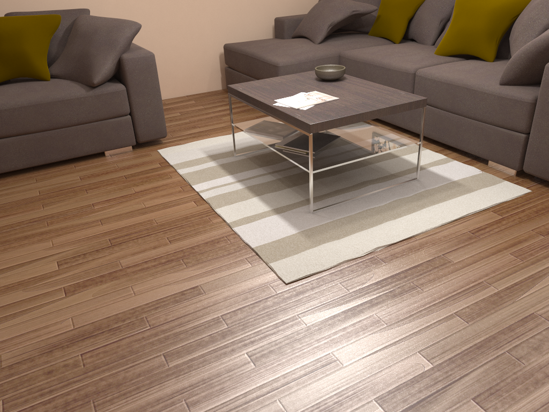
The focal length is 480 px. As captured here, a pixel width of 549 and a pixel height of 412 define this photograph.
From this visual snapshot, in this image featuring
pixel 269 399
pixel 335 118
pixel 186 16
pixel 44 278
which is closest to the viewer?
pixel 269 399

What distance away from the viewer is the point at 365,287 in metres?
2.20

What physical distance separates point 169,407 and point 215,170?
2055 millimetres

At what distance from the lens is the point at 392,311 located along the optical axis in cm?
205

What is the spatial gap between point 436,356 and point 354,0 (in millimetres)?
4259

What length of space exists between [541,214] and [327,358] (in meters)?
1.69

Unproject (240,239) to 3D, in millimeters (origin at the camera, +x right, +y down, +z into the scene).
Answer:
(-185, 185, 2628)

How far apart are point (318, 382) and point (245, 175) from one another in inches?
74.2

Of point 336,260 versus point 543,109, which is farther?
point 543,109

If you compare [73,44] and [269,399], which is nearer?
[269,399]

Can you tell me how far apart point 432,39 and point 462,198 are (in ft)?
7.23

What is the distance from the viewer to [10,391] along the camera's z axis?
5.77ft

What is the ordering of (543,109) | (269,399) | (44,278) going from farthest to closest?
(543,109)
(44,278)
(269,399)

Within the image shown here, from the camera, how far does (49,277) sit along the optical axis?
239 centimetres

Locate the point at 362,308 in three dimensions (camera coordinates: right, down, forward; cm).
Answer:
(38, 45, 208)

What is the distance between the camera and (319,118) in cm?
266

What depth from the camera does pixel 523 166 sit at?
3094mm

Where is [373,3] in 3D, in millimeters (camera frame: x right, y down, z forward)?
(1069, -2175, 5110)

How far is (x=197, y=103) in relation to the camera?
202 inches

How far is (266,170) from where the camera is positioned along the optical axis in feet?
11.2

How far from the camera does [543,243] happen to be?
246cm

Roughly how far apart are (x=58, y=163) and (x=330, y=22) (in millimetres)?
2821
